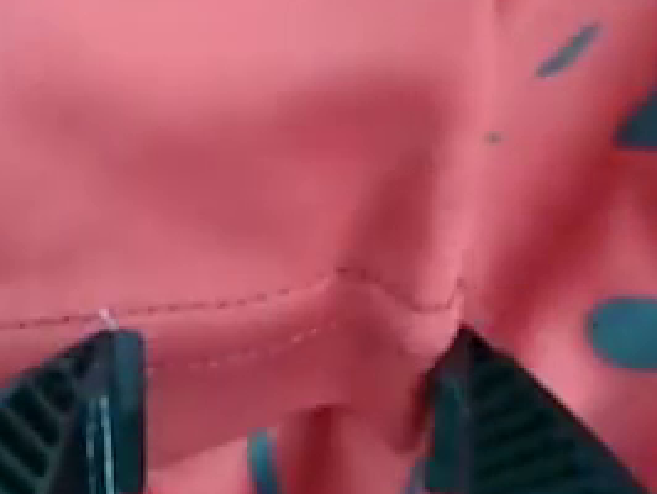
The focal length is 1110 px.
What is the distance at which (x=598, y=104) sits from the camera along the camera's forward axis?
133mm

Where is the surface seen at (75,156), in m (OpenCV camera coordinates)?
(-0.029, -0.010, 0.126)

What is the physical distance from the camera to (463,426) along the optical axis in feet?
0.370

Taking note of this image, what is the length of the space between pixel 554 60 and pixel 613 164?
0.015 m

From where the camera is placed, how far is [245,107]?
125 mm

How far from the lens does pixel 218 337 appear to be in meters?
0.137

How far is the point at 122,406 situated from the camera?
0.123 metres

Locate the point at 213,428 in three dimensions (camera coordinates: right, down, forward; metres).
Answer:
(-0.014, 0.023, 0.139)

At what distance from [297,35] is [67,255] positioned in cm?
3.8

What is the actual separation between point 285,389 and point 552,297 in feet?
0.112

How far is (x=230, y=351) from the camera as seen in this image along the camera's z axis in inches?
5.41

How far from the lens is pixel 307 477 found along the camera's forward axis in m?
0.143

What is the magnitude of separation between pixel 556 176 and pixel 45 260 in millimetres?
62

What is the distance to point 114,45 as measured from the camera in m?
0.120

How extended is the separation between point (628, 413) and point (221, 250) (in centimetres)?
5.3

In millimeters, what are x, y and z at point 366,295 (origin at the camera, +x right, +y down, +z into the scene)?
(5, 6, 135)

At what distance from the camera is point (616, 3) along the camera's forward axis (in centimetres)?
12.9

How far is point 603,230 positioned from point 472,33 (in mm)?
31
